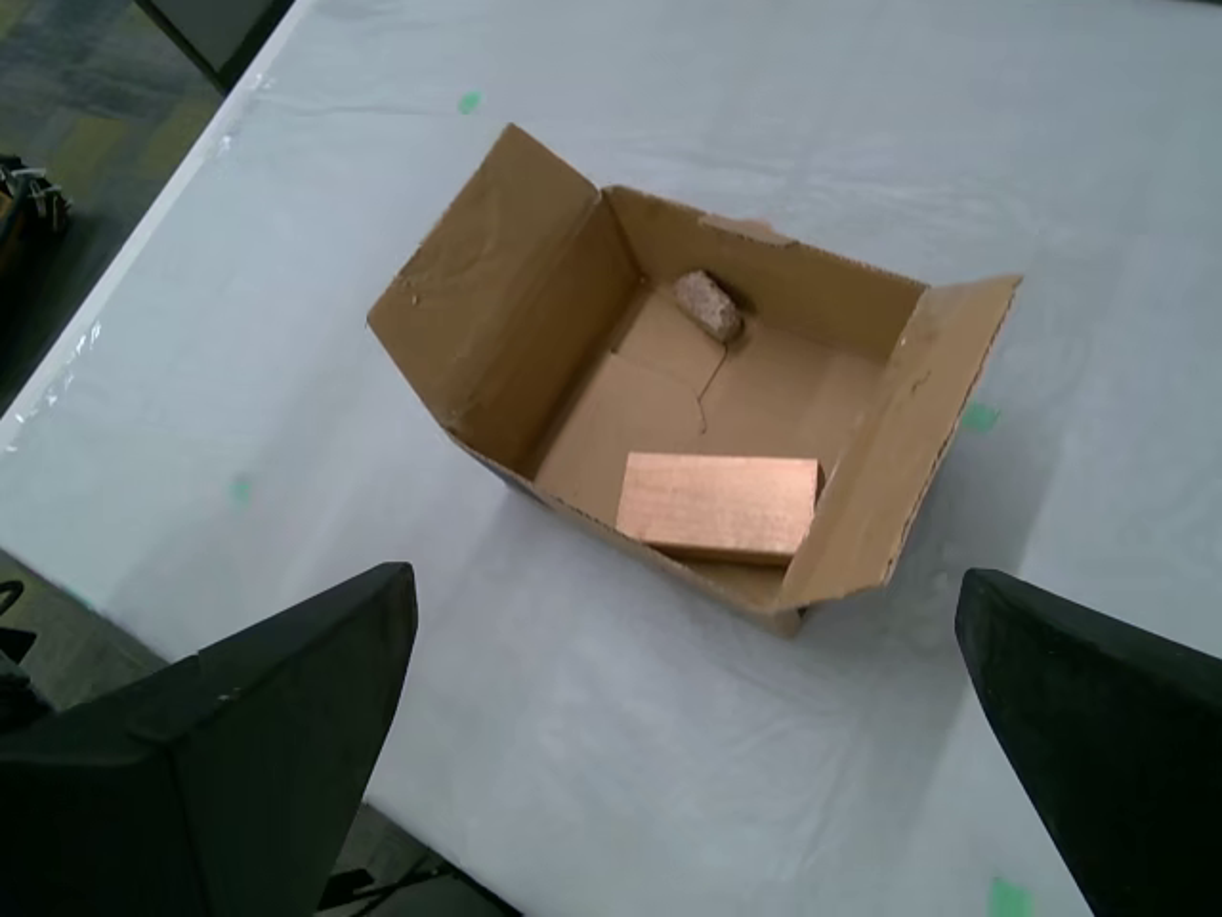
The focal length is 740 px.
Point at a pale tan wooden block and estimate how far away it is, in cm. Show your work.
Pixel: (728, 507)
Endpoints: (715, 556), (719, 457)
Apparent size = √((719 − 715)² + (556 − 457)²) = 99 px
Physical size ≈ 6.4 cm
Depth = focal length × physical size ÷ apparent size = 740 × 6.4 ÷ 99 = 47.8 cm
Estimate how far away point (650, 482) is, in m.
0.488
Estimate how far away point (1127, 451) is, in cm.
44.7
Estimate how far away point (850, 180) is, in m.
0.578
